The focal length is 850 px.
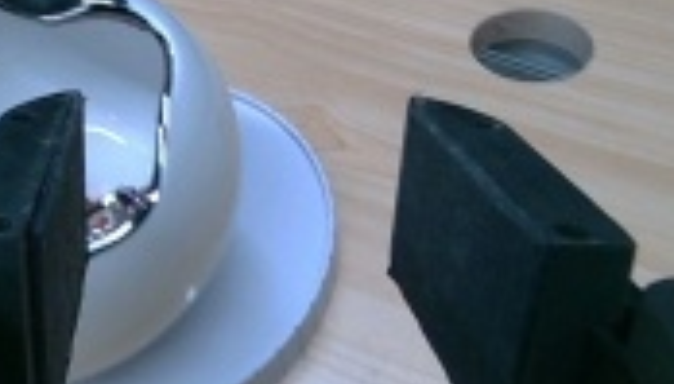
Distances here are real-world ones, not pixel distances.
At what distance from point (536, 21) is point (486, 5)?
2.3cm

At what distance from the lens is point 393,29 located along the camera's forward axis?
0.393m

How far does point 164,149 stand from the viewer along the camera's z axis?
20.9cm

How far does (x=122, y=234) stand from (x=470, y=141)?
0.421 ft

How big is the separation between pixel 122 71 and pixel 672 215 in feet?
0.646

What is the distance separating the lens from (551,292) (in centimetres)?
7.8

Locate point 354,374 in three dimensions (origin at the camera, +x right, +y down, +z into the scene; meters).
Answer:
(0.004, 0.058, 0.280)

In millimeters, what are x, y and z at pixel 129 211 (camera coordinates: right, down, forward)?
(-51, 5, 205)

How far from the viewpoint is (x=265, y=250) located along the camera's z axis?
295mm

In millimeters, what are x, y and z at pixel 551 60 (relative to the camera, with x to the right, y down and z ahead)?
(95, -60, 403)

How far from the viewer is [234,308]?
27.9 cm

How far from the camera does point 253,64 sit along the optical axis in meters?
0.382

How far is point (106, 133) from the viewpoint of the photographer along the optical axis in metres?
0.281

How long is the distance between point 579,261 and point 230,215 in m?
0.174

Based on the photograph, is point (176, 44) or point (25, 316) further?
point (176, 44)

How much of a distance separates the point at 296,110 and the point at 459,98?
67 mm

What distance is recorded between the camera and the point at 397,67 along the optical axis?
376 millimetres

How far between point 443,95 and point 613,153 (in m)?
0.068

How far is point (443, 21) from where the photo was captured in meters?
0.396
